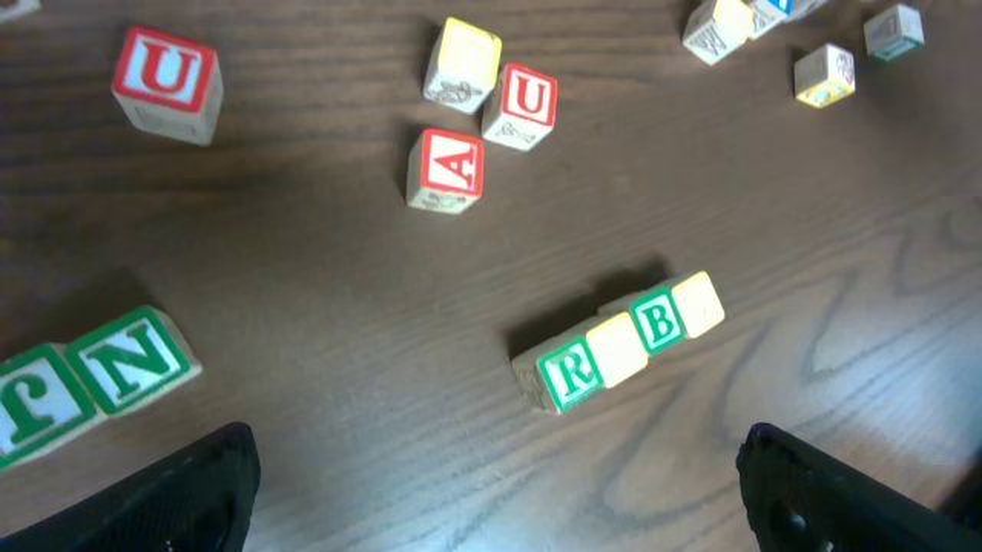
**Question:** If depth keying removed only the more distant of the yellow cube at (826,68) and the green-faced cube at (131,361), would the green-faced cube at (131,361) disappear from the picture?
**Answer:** No.

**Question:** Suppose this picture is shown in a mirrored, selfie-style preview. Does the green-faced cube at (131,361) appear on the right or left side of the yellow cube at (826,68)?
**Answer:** Right.

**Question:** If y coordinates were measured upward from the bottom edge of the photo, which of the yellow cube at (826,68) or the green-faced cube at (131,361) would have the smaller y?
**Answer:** The green-faced cube.

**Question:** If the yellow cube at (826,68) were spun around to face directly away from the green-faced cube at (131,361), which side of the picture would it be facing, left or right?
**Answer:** Right.

